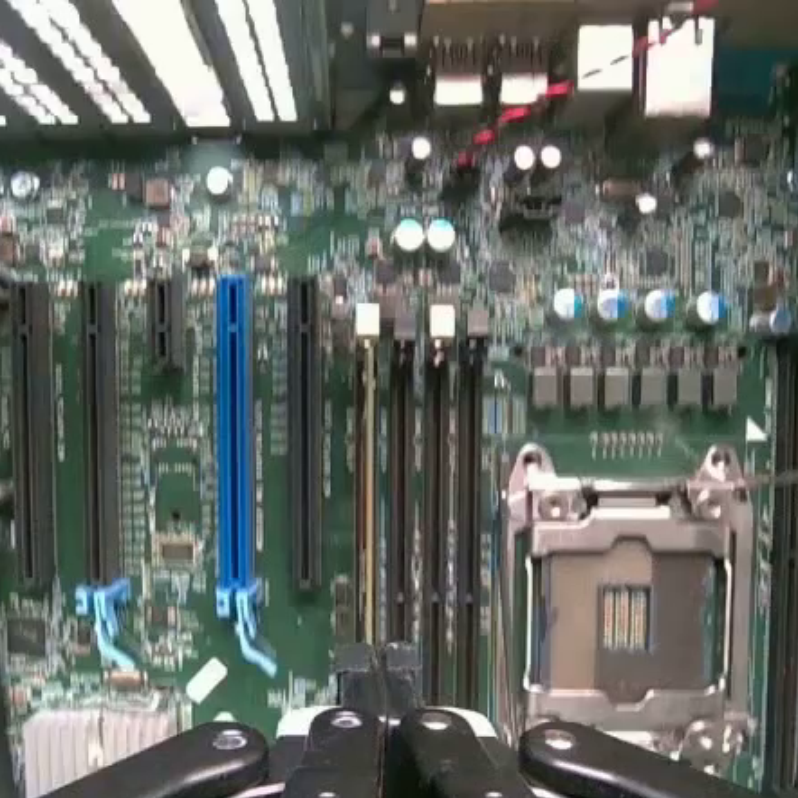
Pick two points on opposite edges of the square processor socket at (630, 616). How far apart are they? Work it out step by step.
Actual size ≈ 7.5 cm
Endpoints: (630, 481), (630, 730)
Apparent size = 730 - 481 = 249 px
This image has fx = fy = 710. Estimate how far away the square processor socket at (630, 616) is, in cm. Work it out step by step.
Distance from the camera = focal length · actual size / apparent size = 710 · 7.5 / 249 = 21.4 cm
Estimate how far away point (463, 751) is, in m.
0.099
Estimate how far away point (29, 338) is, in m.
0.205
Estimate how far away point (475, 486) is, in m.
0.211
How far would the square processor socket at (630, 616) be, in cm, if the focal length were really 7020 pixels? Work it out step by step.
Distance from the camera = focal length · actual size / apparent size = 7020 · 7.5 / 249 = 211.4 cm
